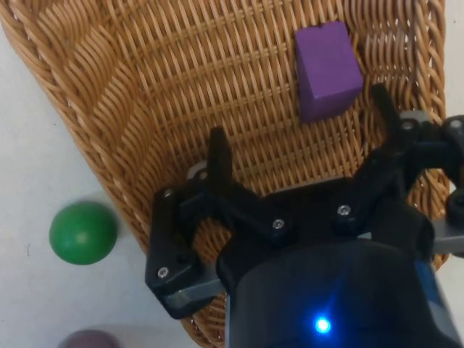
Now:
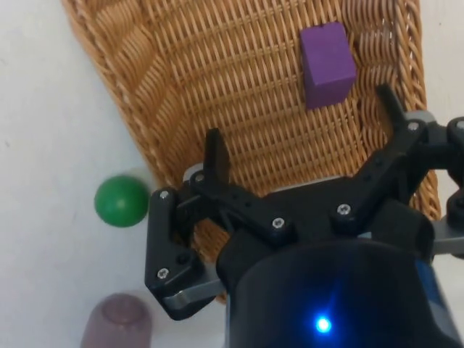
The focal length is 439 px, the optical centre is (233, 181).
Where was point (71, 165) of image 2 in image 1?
[21, 191]
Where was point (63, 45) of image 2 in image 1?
[3, 50]
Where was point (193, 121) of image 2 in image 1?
[168, 139]
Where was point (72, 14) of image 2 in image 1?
[6, 18]
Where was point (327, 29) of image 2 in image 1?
[326, 29]
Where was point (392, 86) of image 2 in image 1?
[406, 99]
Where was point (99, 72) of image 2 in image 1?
[46, 90]
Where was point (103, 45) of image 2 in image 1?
[48, 55]
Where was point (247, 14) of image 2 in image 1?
[231, 11]
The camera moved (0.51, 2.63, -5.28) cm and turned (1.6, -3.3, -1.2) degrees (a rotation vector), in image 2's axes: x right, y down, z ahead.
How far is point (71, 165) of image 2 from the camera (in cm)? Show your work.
Match in image 1: (21, 191)
Lens distortion: small
Without the rotation = (21, 191) rotated by (-1.6, 3.3, 1.2) degrees = (51, 199)
Disparity in y = 199 − 165 = 34 px
Pixels from centre = 199 − 181 = 18 px
Depth = (focal length × move down − pixels from centre × move ahead) / disparity = (439 × 2.63 − 18 × (-5.28)) / 34 = (1154.57 − (-95.04)) / 34 = 1249.61 / 34 = 36.8 cm
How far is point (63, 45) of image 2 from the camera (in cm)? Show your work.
Match in image 1: (3, 50)
Lens distortion: small
Without the rotation = (3, 50) rotated by (-1.6, 3.3, 1.2) degrees = (38, 62)
Disparity in x = 38 − 63 = -25 px
Pixels from centre = 38 − 233 = -195 px
Depth = (focal length × move right − pixels from centre × move ahead) / disparity = (439 × 0.51 − (-195) × (-5.28)) / (-25) = (223.89 − 1029.6) / (-25) = -805.71 / (-25) = 32.2 cm
